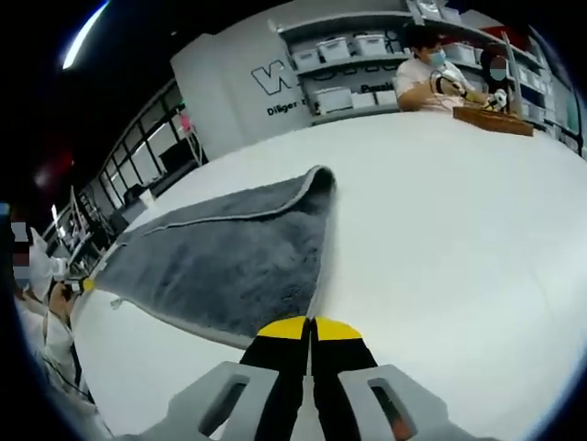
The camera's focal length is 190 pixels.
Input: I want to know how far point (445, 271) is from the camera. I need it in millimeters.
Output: 120mm
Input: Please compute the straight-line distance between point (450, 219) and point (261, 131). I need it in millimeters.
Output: 2814mm
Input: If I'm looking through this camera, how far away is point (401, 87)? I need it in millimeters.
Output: 783mm
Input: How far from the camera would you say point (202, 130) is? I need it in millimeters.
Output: 2340mm
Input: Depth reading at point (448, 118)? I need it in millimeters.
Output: 518mm
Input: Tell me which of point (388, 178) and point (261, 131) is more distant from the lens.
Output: point (261, 131)
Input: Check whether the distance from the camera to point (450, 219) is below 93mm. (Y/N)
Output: N
